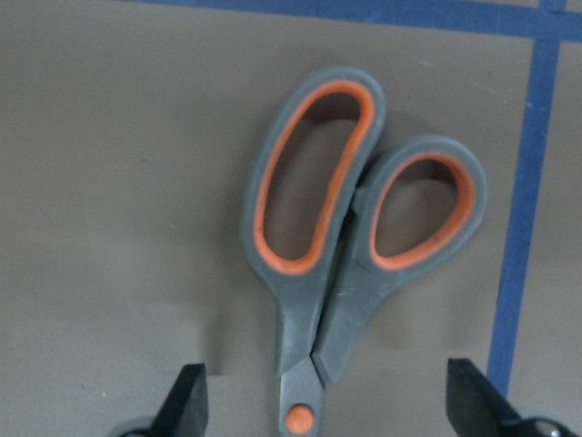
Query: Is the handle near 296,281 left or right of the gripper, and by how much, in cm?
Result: To be in line with the handle near 296,281, the fingertips should slide 1.1 cm left.
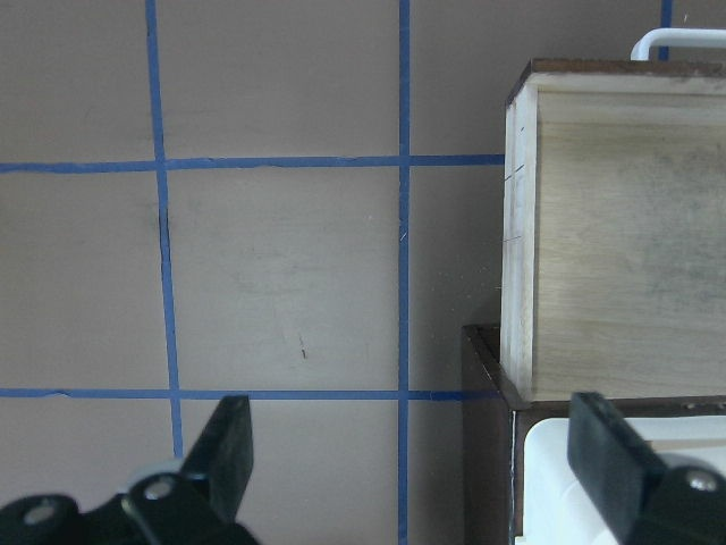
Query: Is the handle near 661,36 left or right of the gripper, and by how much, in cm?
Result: To be in line with the handle near 661,36, the fingertips should slide 18.4 cm right.
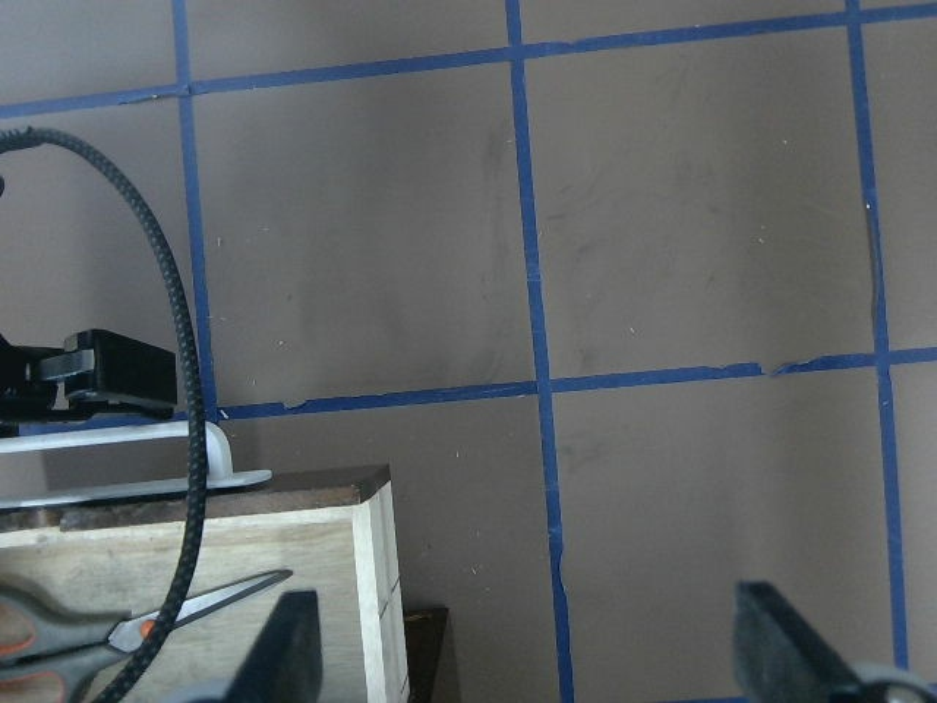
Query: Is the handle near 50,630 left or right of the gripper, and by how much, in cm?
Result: To be in line with the handle near 50,630, the fingertips should slide 25.2 cm left.
